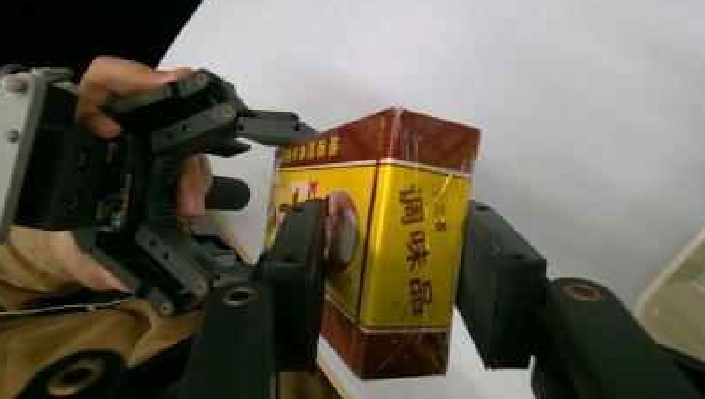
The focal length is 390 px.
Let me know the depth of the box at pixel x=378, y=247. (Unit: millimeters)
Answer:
Around 92 mm.
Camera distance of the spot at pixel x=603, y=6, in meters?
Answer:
0.261 m or so.
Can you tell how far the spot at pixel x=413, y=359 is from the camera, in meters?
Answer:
Approximately 0.097 m.
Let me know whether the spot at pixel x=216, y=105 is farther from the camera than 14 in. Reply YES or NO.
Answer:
NO.
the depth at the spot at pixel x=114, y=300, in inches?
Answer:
Maybe 16.9 in.
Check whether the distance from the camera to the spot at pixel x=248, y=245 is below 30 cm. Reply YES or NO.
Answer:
NO.
